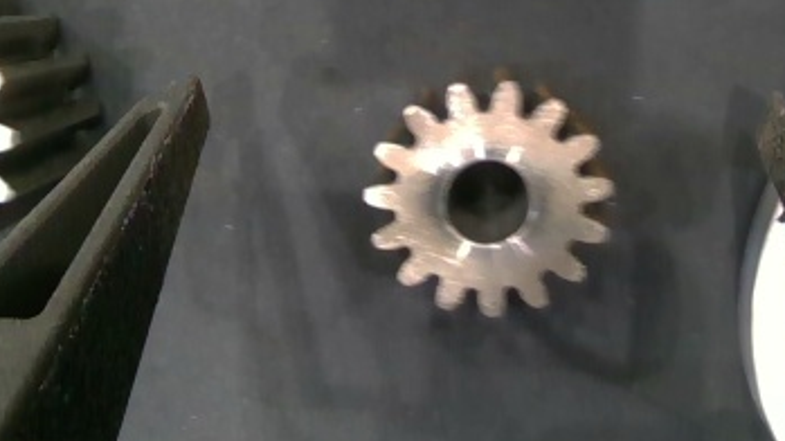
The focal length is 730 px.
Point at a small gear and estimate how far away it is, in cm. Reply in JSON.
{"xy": [484, 154], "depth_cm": 12.6}
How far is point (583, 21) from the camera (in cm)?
14.4
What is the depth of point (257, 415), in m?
0.166
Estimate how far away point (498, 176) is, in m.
0.136
